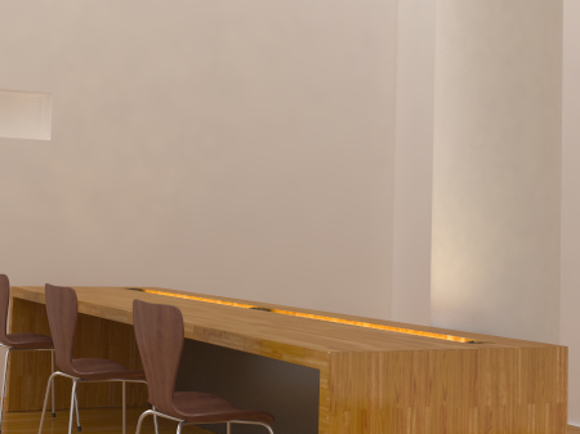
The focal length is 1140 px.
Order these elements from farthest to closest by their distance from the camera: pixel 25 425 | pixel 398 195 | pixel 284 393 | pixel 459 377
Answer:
pixel 398 195
pixel 25 425
pixel 284 393
pixel 459 377

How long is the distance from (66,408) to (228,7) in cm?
253

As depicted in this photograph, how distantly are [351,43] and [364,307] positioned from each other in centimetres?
165

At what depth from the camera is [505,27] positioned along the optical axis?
3.67m

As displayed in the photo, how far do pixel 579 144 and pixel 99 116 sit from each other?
2.60m

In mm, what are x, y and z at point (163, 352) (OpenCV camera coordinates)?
(-358, 380, 3243)

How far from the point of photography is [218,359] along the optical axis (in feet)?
17.0

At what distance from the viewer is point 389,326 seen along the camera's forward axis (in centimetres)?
374

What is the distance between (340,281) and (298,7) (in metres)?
1.71

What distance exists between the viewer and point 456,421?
3.02 m

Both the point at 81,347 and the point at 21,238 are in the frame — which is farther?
the point at 21,238

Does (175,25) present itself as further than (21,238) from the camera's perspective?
Yes

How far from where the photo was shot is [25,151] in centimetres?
617

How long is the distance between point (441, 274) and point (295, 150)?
3.25 metres

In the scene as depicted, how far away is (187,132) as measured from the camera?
6607mm

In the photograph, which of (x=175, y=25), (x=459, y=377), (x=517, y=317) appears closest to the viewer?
(x=459, y=377)

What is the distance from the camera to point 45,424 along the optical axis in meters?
5.30

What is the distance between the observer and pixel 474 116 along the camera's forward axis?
3.70 meters

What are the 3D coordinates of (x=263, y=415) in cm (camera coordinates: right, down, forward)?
(-8, 56, 330)

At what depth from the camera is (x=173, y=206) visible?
21.5ft

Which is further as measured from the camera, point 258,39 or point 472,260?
point 258,39

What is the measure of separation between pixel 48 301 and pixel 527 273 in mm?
1764

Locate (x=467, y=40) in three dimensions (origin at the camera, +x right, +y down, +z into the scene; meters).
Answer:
(0.58, -0.58, 3.72)
